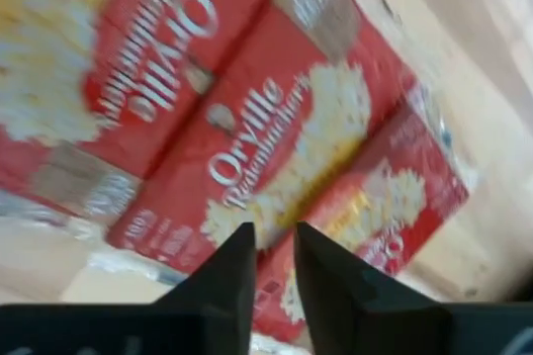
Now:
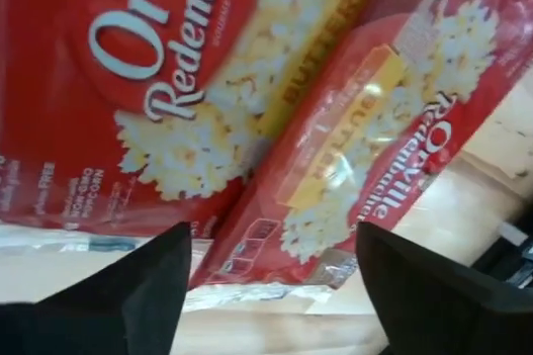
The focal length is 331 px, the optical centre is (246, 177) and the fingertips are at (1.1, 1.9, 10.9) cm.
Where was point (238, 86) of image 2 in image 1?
[273, 195]
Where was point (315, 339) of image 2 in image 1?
out of view
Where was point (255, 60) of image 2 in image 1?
[285, 183]
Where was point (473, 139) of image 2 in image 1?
[421, 254]
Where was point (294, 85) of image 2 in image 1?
[304, 200]
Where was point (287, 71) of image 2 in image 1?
[301, 191]
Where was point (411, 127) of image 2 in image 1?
[374, 236]
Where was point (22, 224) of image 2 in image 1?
[139, 251]
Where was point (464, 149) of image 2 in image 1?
[420, 261]
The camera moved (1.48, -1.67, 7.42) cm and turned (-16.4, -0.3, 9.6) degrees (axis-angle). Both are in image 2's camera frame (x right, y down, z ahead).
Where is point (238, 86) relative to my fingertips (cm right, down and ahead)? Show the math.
Same point in image 1: (273, 195)
Lens distortion: small
Corrected for the turn = (273, 195) rotated by (16.4, 0.3, -9.6) degrees = (270, 94)
Disparity in x = 270 - 238 = 32 px
Pixels from centre = 270 - 246 = 24 px
Depth = (focal length · move right - pixels from centre · move ahead) / disparity = (331 · 1.48 - 24 · 7.42) / 32 = (489.88 - 178.08) / 32 = 311.8 / 32 = 9.7 cm
Right of the camera = (x - centre x) · depth / focal length = (238 - 246) · 9.7 / 331 = -0.2 cm
Down from the camera = (y - centre y) · depth / focal length = (86 - 177) · 9.7 / 331 = -2.7 cm
From the fingertips = (right, down, depth) - fingertips = (-0.2, -2.7, 9.7) - (1.1, 1.9, 10.9) = (-1.3, -4.6, -1.2) cm
Between the fingers? no
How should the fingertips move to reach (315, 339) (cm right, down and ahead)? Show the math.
Same point in image 1: out of view, so can't triangulate
Estimated depth ≈ 26.1 cm
Right of the camera = (x - centre x) · depth / focal length = (315 - 246) · 26.1 / 331 = 5.4 cm
Down from the camera = (y - centre y) · depth / focal length = (339 - 177) · 26.1 / 331 = 12.8 cm
From the fingertips = (right, down, depth) - fingertips = (5.4, 12.8, 26.1) - (1.1, 1.9, 10.9) = (4.3, 10.9, 15.2) cm
Between the fingers? no
